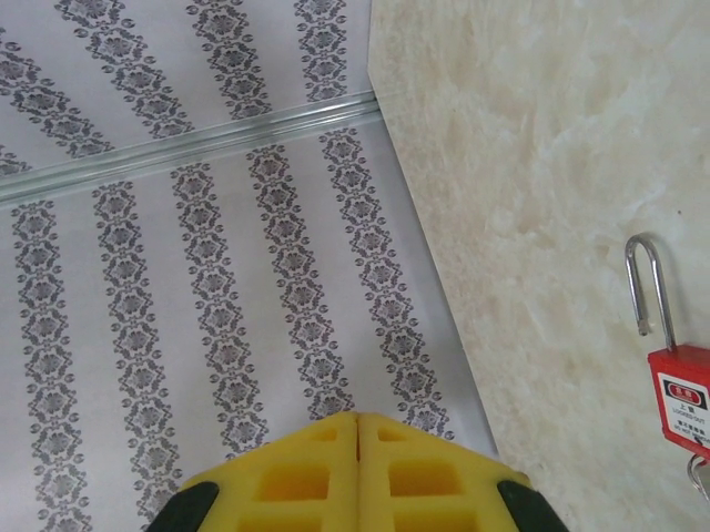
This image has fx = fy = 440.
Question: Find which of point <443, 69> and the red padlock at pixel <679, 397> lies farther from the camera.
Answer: point <443, 69>

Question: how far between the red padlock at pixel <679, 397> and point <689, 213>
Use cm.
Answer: 8.6 cm

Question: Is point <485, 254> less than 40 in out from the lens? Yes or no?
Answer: yes

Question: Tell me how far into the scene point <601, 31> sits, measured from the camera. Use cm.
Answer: 21.6 cm

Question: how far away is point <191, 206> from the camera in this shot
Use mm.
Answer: 743 mm

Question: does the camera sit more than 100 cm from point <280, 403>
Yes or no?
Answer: no

